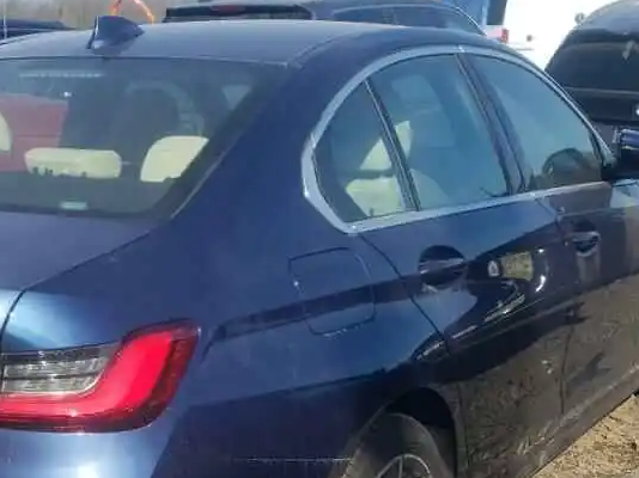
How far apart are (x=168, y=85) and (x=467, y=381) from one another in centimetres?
109

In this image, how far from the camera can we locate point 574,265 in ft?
12.4

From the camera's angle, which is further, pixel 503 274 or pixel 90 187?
pixel 503 274

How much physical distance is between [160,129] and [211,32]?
663 millimetres

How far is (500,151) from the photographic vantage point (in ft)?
12.0

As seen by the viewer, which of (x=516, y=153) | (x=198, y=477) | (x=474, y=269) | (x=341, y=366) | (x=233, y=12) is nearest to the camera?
(x=198, y=477)

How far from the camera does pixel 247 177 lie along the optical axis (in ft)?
8.26

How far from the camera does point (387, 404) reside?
2.65 meters

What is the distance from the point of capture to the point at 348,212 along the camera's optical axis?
2.75 meters

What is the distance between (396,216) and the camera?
294cm

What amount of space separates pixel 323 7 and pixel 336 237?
6457mm

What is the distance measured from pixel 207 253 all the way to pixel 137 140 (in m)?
0.54

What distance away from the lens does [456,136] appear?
11.4 ft

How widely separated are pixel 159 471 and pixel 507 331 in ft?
4.88

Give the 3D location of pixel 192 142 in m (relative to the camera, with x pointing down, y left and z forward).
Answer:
(-0.22, 0.29, 2.63)

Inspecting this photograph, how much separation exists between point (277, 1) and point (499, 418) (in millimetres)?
5859

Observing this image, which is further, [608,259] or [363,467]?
[608,259]

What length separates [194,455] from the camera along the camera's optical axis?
82.8 inches

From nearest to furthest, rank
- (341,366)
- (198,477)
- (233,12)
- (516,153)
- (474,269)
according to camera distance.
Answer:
(198,477) < (341,366) < (474,269) < (516,153) < (233,12)

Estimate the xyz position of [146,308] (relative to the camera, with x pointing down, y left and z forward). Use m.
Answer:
(0.13, 0.32, 2.09)

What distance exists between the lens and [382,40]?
3.31 meters

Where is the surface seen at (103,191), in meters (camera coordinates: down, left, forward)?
(-0.11, 0.48, 2.52)

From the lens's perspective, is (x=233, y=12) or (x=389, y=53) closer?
(x=389, y=53)
